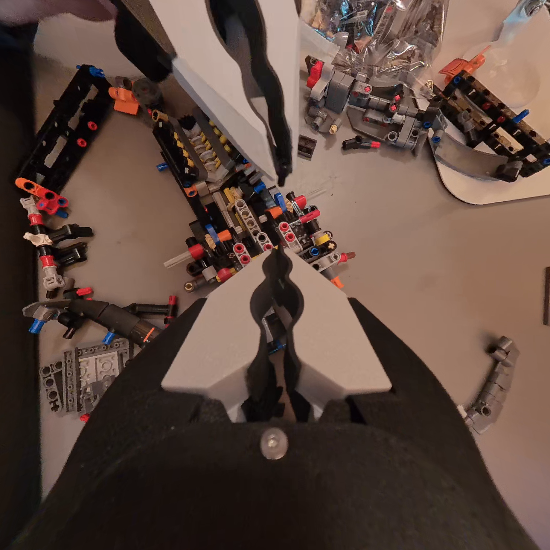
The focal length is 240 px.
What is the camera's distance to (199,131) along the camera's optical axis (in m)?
0.16

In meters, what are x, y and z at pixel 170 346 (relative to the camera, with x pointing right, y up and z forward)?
(-0.033, -0.022, 0.075)

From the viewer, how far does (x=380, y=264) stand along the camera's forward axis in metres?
0.19

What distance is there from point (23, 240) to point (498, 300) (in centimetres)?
35.6

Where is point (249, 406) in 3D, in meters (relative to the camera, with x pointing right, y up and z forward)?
(-0.017, -0.089, 0.162)

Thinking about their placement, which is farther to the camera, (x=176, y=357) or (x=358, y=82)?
(x=358, y=82)

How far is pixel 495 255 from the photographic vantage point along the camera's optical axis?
197mm

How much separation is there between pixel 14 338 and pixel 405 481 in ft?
0.72

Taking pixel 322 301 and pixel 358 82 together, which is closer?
pixel 322 301

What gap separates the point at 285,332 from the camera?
0.540 feet

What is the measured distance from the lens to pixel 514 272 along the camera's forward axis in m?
0.19

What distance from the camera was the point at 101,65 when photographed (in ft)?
0.70

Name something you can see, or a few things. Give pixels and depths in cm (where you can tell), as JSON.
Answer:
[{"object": "grey link chain", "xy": [496, 380]}, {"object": "blue pin", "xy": [278, 348]}, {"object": "multicoloured lego chassis", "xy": [244, 225], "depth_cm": 16.2}, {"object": "white board", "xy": [502, 188], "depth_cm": 20.6}, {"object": "black frame assembly", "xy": [487, 123], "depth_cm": 20.9}]

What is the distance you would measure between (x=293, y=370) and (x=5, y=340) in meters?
0.19

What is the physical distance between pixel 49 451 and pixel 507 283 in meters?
0.35

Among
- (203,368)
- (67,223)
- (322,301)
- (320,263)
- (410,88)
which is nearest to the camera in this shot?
(203,368)

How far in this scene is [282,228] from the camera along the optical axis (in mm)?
161

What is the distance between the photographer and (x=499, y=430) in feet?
0.56
